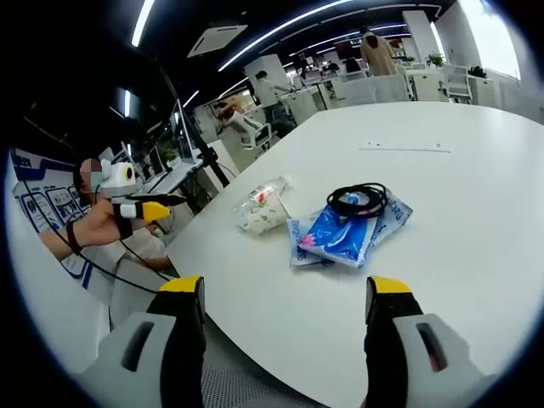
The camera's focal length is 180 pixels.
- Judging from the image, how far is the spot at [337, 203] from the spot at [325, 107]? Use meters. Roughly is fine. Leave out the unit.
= 3.89
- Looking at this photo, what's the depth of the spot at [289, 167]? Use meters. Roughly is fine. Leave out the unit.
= 0.59
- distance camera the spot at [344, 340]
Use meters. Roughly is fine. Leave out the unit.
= 0.16
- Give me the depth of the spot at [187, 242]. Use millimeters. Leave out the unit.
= 482
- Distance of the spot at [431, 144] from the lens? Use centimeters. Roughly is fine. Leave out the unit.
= 36
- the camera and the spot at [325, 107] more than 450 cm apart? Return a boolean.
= false
